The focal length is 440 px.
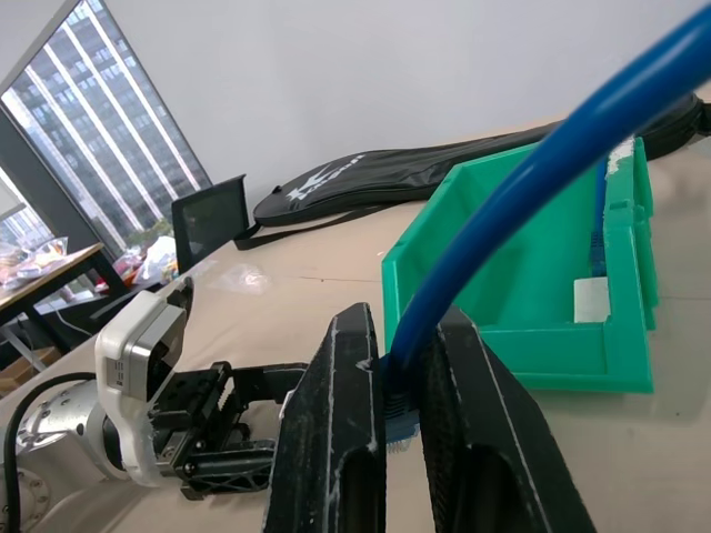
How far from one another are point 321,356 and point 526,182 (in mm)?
41

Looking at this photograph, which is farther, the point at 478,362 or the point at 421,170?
the point at 421,170

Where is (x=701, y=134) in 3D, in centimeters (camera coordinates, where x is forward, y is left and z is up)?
(36.4, -29.6, 11.0)

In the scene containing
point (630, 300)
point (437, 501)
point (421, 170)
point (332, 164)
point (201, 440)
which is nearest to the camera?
point (437, 501)

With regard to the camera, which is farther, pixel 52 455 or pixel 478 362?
pixel 52 455

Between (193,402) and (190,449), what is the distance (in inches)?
0.93

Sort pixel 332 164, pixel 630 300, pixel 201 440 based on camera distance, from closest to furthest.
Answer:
pixel 630 300 → pixel 201 440 → pixel 332 164

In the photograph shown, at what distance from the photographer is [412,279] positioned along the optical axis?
245mm

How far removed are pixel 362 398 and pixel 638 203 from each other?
0.219 metres

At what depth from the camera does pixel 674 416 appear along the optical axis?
6.90 inches

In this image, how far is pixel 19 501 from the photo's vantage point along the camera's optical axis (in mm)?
241

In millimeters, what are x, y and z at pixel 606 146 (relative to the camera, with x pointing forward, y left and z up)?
(52, -30, 14)

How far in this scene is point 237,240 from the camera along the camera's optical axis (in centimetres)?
73.6

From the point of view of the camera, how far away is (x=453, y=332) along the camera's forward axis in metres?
0.074

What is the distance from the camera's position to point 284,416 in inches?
2.55

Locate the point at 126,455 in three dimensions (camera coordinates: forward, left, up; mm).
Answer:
(217, 112, -95)

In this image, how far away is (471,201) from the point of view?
0.317m

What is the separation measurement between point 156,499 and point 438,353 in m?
0.262

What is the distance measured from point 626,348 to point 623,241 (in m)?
0.043

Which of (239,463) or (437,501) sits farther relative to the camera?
(239,463)

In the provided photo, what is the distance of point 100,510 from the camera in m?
0.274

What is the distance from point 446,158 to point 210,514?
39.4 centimetres

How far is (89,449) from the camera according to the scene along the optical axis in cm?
24.6
